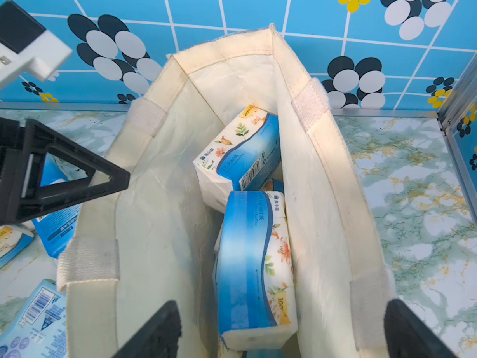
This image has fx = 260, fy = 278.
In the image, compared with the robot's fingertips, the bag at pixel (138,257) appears higher.
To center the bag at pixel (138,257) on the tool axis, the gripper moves 126 mm left and 86 mm down.
